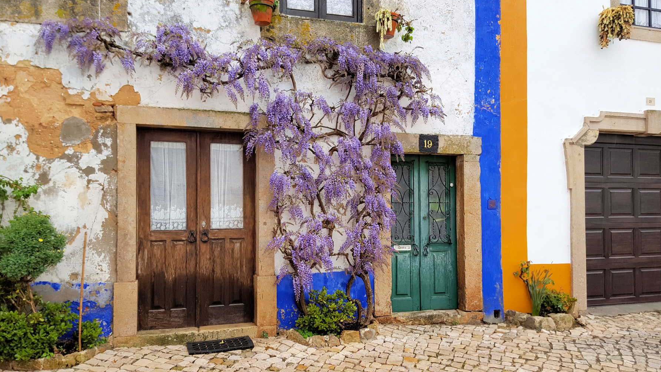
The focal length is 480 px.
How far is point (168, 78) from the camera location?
4644 mm

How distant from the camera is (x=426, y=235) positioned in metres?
5.67

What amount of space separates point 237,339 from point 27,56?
3269 mm

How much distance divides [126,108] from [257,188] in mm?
1458

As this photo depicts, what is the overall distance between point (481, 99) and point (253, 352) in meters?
3.82

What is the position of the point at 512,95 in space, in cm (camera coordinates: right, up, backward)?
(220, 109, -579)

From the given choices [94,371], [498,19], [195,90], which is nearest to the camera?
[94,371]

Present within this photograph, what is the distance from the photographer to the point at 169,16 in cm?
466

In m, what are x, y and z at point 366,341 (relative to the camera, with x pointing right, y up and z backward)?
(0.35, -1.55, -4.75)

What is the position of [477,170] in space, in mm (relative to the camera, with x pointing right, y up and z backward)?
(1732, 178, -5640)

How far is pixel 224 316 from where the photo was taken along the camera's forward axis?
492 centimetres

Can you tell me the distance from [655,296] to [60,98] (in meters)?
7.50

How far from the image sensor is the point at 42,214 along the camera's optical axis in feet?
13.9

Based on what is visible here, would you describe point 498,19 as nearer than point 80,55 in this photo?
No

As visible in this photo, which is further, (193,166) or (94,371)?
(193,166)

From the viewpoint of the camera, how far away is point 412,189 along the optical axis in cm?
563

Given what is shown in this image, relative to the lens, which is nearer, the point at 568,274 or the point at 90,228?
the point at 90,228

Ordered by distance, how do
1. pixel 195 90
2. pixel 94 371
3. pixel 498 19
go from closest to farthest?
pixel 94 371 < pixel 195 90 < pixel 498 19

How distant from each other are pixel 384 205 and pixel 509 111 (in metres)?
2.10

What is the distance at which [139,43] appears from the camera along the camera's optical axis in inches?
177

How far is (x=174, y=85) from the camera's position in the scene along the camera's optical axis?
183 inches

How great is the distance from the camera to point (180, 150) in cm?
483

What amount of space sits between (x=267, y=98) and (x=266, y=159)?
62 cm
